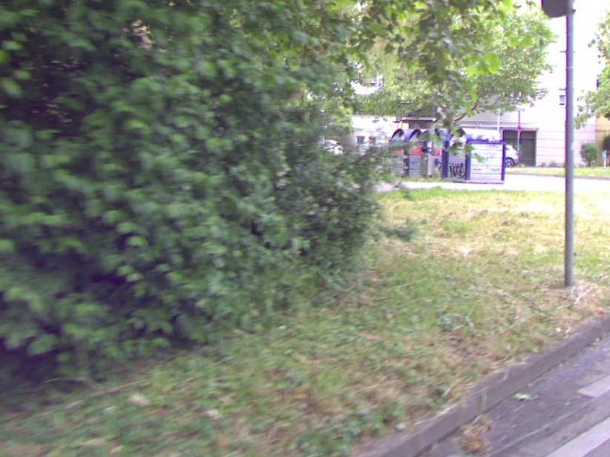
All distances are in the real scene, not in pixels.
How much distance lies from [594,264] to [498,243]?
154 cm

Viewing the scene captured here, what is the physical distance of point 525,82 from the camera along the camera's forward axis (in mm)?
51917

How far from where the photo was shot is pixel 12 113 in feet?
12.0

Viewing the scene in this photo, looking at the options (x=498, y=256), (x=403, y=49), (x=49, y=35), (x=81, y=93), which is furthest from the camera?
(x=403, y=49)

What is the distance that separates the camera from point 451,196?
17058 mm

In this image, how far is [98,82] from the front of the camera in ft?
12.4

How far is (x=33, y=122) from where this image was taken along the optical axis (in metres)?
3.59

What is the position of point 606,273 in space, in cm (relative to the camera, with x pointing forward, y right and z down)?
(807, 306, 40)

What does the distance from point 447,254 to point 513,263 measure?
2.37ft

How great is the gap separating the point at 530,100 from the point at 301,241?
48.8 m

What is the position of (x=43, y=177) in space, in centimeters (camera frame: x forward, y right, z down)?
(314, -116, -22)

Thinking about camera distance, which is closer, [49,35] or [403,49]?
[49,35]

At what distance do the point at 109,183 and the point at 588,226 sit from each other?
9780 millimetres

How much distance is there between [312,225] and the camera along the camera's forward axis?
6.36 metres

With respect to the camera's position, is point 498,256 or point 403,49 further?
point 403,49

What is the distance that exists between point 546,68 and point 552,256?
166 feet

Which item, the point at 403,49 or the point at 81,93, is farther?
the point at 403,49

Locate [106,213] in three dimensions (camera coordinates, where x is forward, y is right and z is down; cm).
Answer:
(313, -87, -6)

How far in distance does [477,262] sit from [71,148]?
574 centimetres

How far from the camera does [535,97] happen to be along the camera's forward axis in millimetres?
55597

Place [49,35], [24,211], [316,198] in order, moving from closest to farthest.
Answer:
1. [49,35]
2. [24,211]
3. [316,198]

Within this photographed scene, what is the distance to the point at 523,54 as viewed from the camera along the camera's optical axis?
45190 mm

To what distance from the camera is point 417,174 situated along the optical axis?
25636 millimetres
